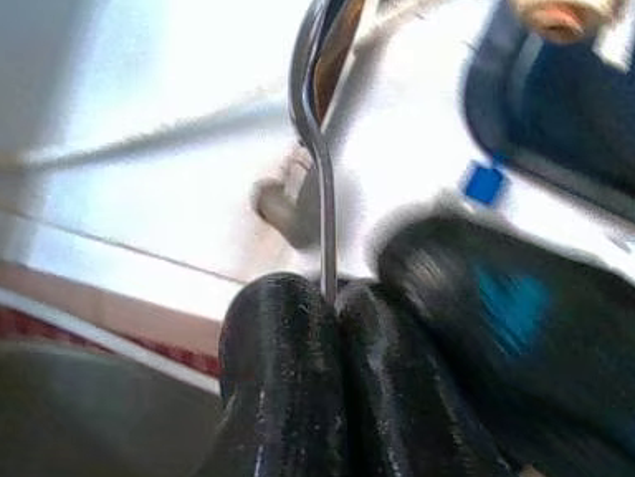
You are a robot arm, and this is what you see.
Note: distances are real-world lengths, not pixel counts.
(1) Length of the straight line joining point (609, 221) and point (501, 143)? Answer in a sentence.
Solution: The direct distance between point (609, 221) and point (501, 143) works out to 140 millimetres.
(2) What's the z-distance of point (501, 143) from the camera? Answer in a sentence.
Solution: Point (501, 143) lies at roughly 556 millimetres from the camera.
(3) How far into the scene is point (131, 443), counting from the camera? Answer in a sentence.
Solution: The depth at point (131, 443) is 450 millimetres.
(4) Range to point (609, 221)? Answer in a sentence.
Solution: From the look of it, point (609, 221) is 614 millimetres from the camera.
(5) Range to point (253, 267)? Answer in a sentence.
Solution: The distance between the lens and point (253, 267) is 538 millimetres.
(6) Estimate the distance between the camera and point (263, 239). Answer in a sentence.
Solution: From the viewpoint of this photo, point (263, 239) is 533 millimetres away.
